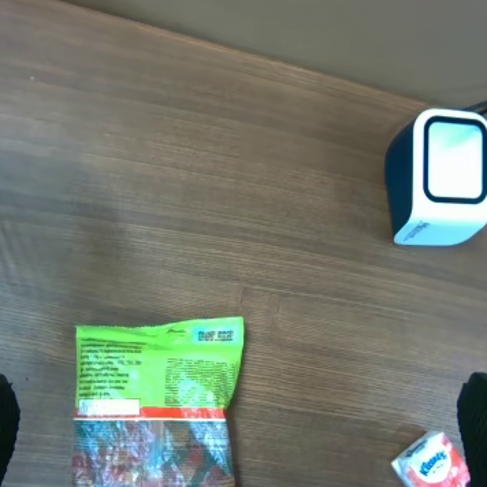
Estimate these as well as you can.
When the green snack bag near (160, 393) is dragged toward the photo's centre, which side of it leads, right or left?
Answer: Right
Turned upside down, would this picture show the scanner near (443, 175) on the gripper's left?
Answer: Yes
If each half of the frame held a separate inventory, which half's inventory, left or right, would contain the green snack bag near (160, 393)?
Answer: Left
